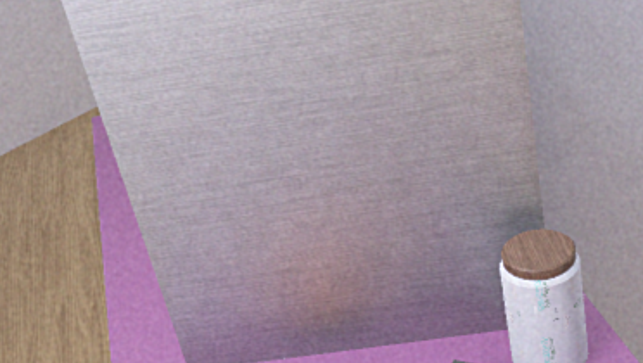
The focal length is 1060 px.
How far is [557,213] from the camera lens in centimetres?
223.8

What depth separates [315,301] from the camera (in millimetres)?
1248

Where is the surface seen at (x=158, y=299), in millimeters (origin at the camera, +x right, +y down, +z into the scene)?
(-222, 162, 1464)

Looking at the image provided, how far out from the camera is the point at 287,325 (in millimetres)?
1268

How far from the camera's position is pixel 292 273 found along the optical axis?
1.230 meters

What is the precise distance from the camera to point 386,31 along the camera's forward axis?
1.075 metres

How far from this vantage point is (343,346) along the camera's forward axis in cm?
128.0

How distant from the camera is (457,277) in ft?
4.003

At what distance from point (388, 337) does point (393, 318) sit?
0.029 m

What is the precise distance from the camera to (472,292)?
1230mm

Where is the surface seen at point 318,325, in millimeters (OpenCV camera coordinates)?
(-3, 173, 1266)

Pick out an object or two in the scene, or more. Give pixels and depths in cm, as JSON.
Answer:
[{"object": "jar", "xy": [543, 303], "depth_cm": 110.4}]
